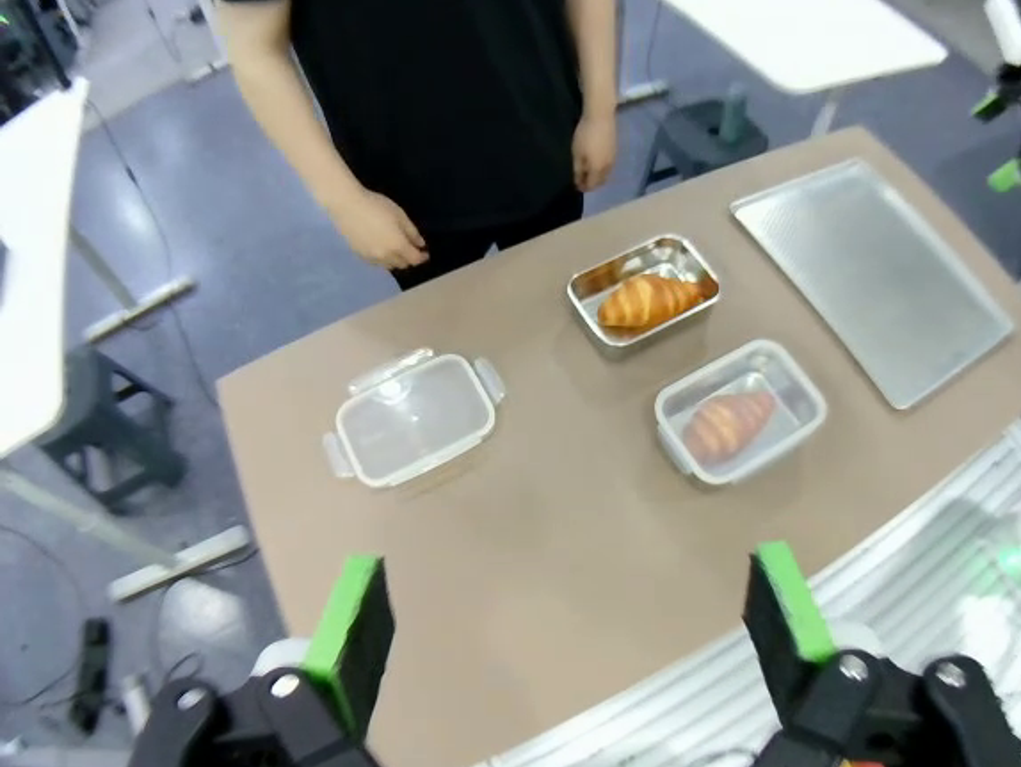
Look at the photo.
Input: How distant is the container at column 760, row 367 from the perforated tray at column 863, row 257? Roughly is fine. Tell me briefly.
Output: roughly 30 centimeters
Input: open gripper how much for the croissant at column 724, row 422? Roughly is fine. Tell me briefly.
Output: 7 centimeters, roughly.
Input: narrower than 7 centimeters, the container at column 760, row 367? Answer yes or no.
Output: no
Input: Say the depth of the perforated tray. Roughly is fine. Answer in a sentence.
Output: It's roughly 92 centimeters from the lens.
